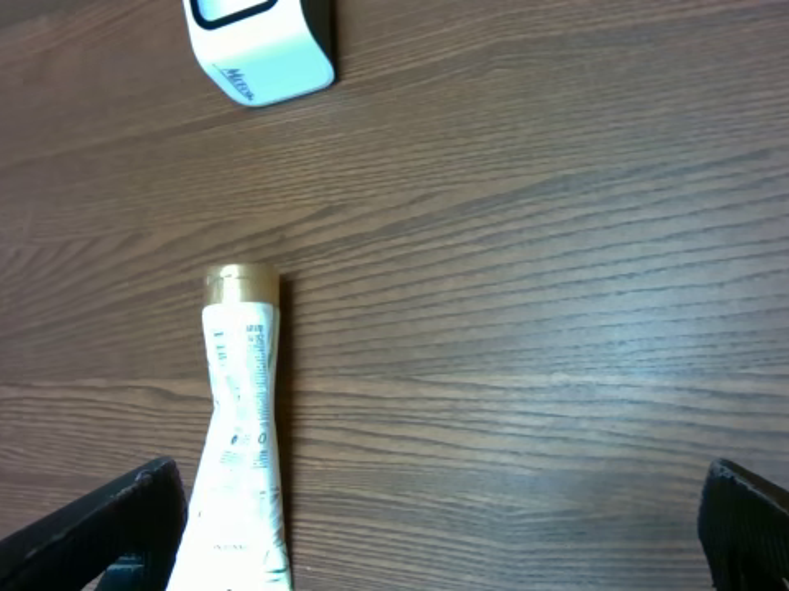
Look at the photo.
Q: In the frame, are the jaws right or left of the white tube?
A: right
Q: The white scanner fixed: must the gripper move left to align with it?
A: yes
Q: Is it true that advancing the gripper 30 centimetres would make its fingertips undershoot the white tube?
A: no
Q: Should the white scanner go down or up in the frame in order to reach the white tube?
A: down
